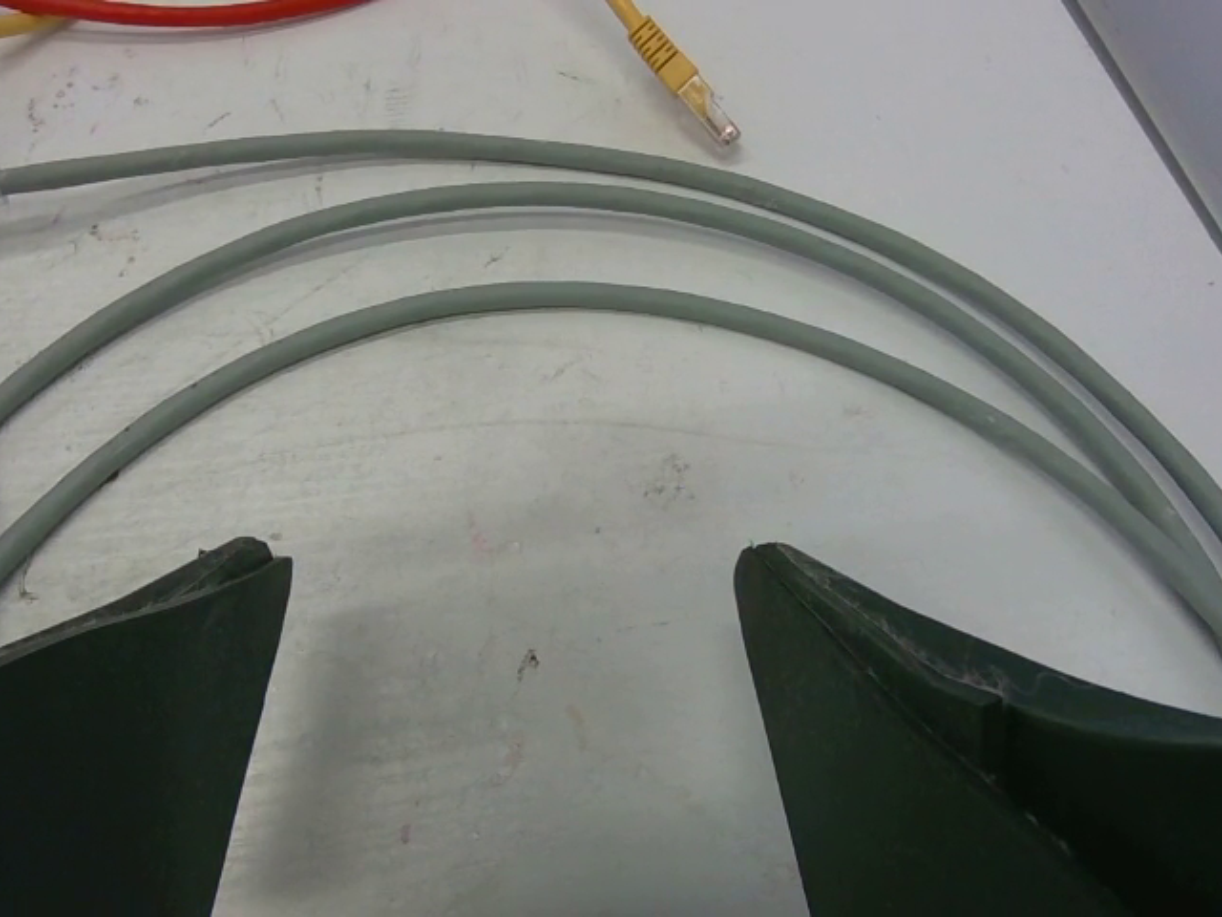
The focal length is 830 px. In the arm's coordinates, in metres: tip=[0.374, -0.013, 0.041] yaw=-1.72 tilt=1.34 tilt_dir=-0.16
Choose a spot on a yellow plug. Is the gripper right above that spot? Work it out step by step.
Yellow plug: at (665, 58)
Spot straight below the gripper: (503, 616)
Gap right in the image ≈ 0.043 m
Gap up in the image ≈ 0.157 m
Image right, in the arm's axes = (cos(yaw), sin(yaw)) = (cos(-1.72), sin(-1.72)) = (-0.149, -0.989)
Image up, in the arm's axes = (-sin(yaw), cos(yaw)) = (0.989, -0.149)
Move = gap right × image right + gap up × image up = 0.043 × (-0.149, -0.989) + 0.157 × (0.989, -0.149) = (0.149, -0.066) m
Target = tip + move = (0.374, -0.013) + (0.149, -0.066) = (0.523, -0.079) m
Distance to move = √(0.149² + (-0.066)²) = 0.163 m
Lined up (within 0.02 m)? 0.163 ≥ 0.02, so no
